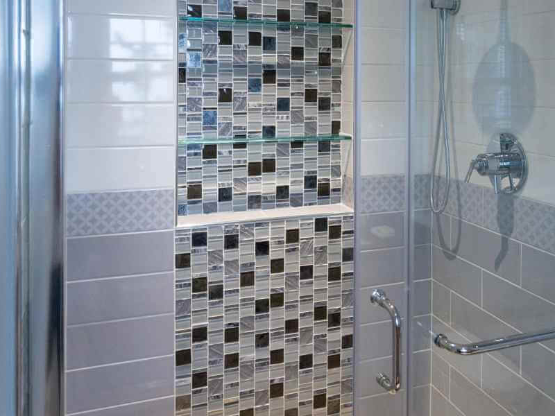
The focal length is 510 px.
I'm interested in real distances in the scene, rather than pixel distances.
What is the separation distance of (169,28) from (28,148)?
1.39 m

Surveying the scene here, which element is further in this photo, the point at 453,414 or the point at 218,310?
the point at 218,310

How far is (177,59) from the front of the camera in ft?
5.11

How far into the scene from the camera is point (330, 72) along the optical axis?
1.86m

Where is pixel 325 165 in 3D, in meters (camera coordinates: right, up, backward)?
(0.17, 0.16, -1.89)

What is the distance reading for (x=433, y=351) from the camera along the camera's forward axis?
3.47 ft

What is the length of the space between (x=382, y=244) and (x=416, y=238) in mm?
186

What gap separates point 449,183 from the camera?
3.40ft

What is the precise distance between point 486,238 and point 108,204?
40.7 inches

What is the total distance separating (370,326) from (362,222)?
0.93 feet

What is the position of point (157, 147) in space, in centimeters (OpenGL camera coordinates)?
(-35, 18, -152)

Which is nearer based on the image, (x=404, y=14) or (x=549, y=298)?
(x=549, y=298)

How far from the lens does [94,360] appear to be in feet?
5.00

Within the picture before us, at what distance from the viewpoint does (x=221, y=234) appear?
1637 mm

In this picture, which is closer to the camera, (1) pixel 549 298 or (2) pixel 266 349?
(1) pixel 549 298

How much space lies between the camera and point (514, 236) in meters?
0.92

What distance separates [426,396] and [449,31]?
0.76 metres

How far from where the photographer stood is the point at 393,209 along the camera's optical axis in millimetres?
1241

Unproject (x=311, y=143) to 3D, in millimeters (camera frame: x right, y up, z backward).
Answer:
(125, 235, -1861)

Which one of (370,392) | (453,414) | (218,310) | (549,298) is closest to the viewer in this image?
(549,298)

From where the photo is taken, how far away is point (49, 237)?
270 millimetres

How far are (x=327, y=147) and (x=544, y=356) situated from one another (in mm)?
1149

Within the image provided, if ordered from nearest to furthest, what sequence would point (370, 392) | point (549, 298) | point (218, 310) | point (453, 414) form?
point (549, 298), point (453, 414), point (370, 392), point (218, 310)
